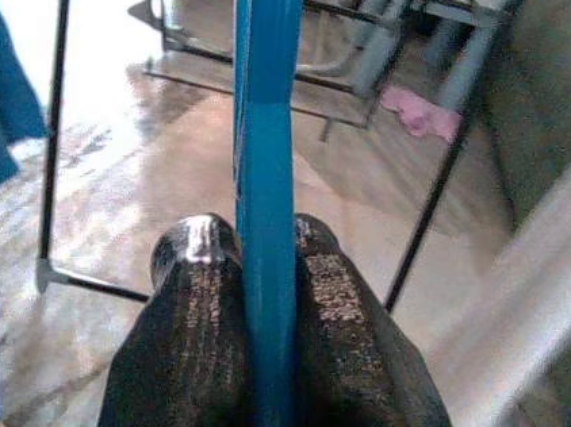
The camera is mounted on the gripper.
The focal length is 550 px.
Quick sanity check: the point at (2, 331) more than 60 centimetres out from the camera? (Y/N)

Y

